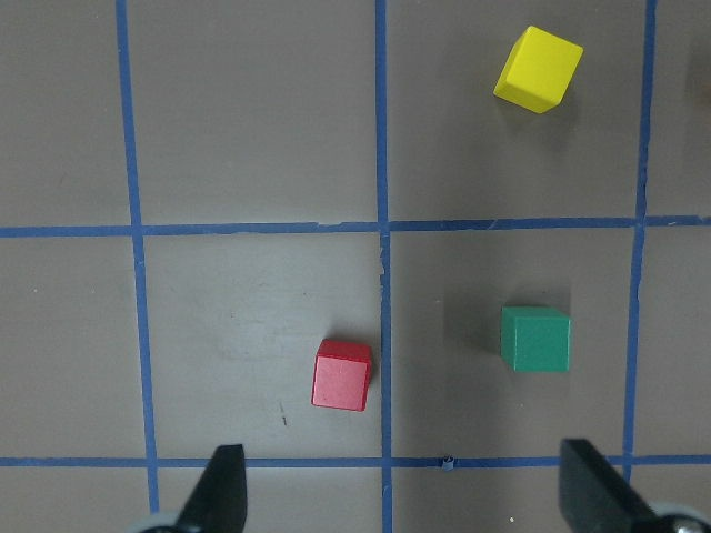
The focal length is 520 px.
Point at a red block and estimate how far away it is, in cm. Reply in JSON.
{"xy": [341, 372], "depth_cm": 46.0}
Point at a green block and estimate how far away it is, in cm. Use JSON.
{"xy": [534, 332], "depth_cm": 44.9}
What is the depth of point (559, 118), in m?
0.476
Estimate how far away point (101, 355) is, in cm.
51.5
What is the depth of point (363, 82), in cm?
47.6
